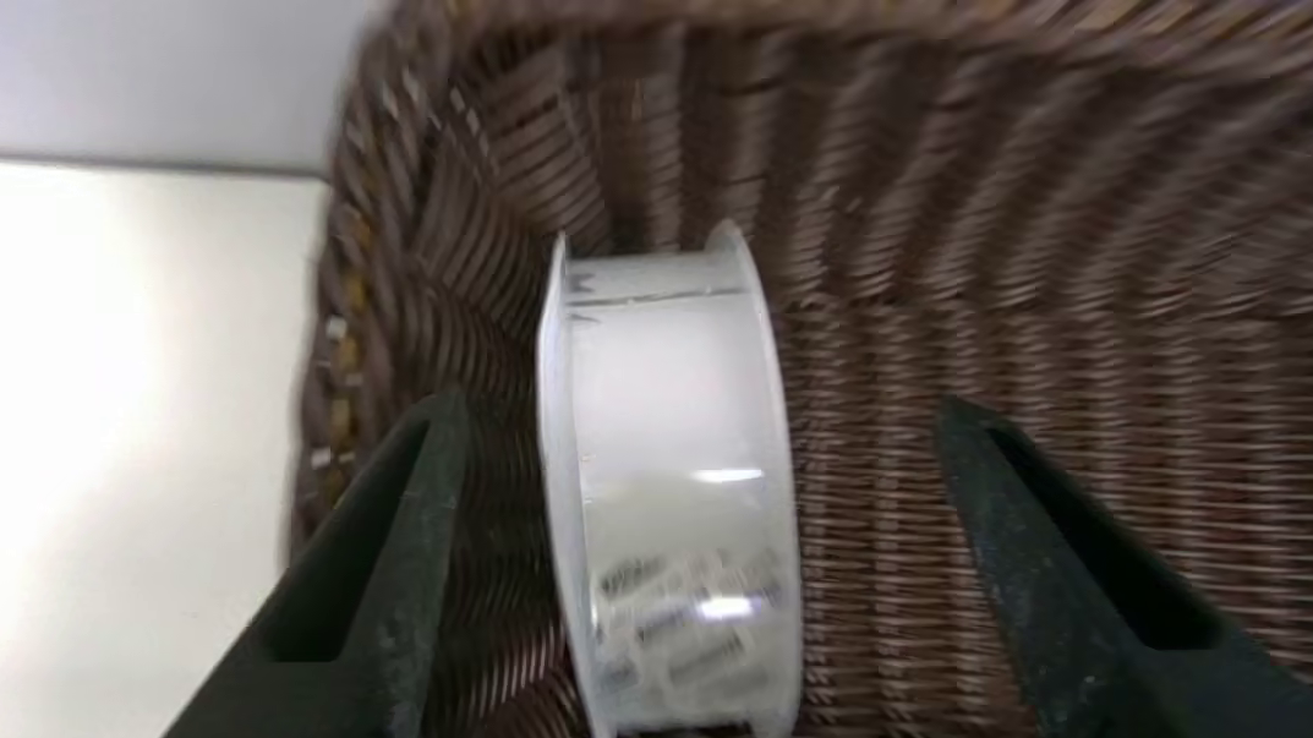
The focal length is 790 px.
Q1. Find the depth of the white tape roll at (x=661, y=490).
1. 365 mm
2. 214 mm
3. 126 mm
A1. 3

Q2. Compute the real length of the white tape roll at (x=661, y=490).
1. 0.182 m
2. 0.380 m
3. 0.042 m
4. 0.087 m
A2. 4

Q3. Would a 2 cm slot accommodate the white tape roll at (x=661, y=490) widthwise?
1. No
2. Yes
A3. 1

